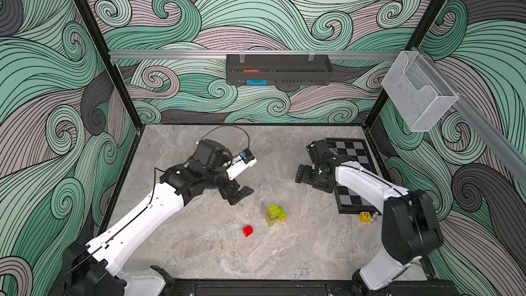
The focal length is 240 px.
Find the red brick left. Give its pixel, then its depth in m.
(248, 230), 0.865 m
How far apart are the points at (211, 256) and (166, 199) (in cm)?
43.9
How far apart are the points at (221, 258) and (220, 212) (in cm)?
17.1
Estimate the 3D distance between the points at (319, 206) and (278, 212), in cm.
22.5
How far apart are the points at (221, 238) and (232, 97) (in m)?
0.637
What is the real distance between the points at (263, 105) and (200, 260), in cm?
74.0
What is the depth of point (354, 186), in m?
0.600
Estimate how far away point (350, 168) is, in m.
0.622
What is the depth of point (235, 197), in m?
0.671
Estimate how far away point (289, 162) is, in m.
1.115
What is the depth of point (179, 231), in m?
0.886
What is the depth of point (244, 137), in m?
1.184
